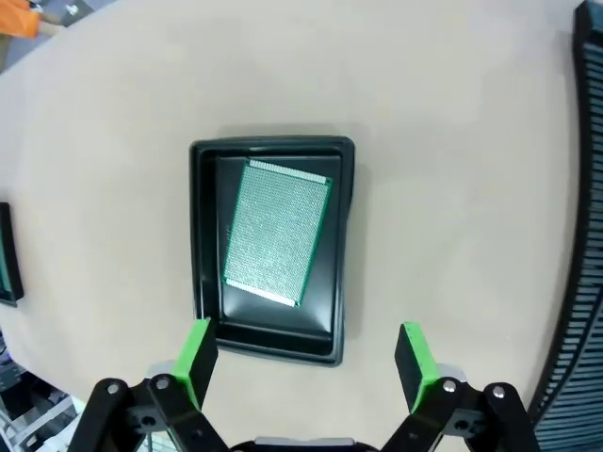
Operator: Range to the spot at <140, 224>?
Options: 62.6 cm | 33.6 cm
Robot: 33.6 cm
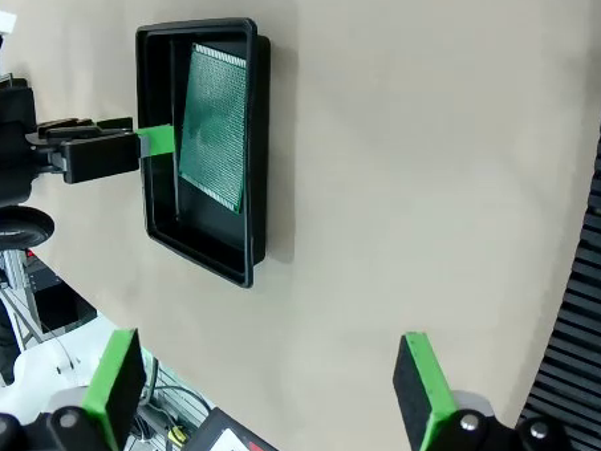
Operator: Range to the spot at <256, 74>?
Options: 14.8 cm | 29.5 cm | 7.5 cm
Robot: 29.5 cm
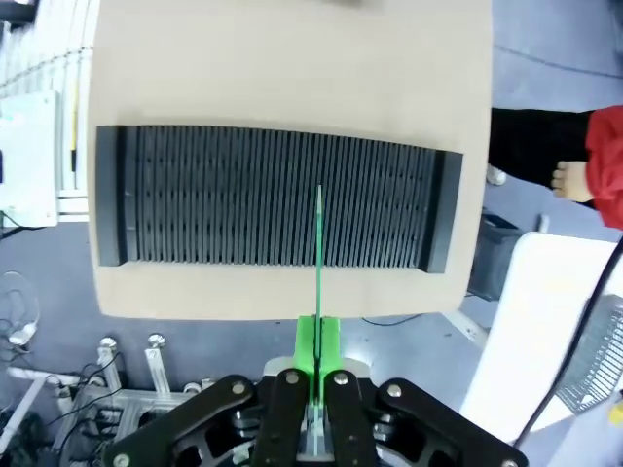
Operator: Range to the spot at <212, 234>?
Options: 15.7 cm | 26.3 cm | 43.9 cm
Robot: 43.9 cm
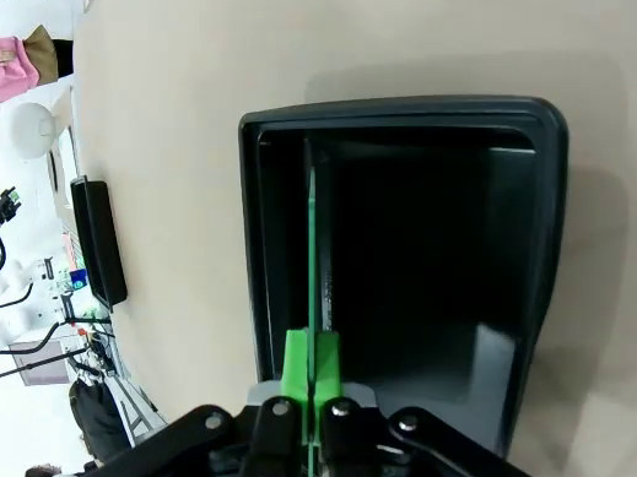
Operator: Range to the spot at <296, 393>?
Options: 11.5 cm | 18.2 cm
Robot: 11.5 cm
